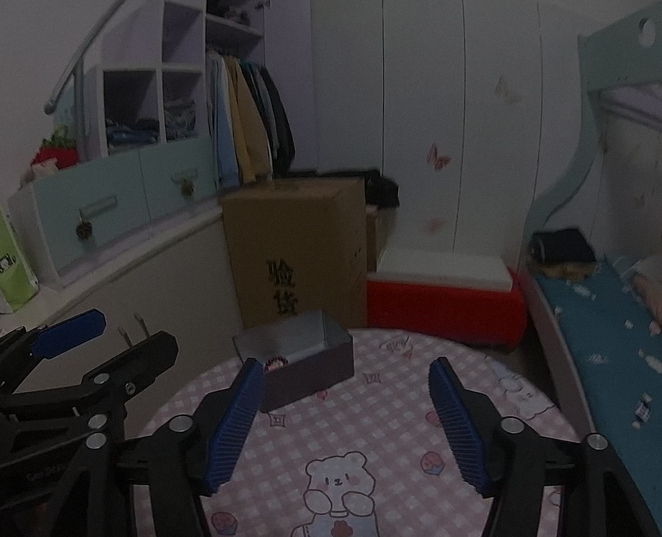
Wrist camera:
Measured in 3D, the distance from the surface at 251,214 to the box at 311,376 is 764 millimeters.
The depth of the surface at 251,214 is 1035 millimeters.
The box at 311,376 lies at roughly 386 millimeters from the camera.
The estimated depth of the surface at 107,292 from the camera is 662 millimeters.
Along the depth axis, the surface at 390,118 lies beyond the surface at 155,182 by 532 millimeters.
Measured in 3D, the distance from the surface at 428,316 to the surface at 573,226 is 966 millimeters.
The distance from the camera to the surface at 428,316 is 1401 millimeters.
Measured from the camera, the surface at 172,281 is 903 millimeters away.
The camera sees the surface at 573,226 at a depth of 1301 millimeters.
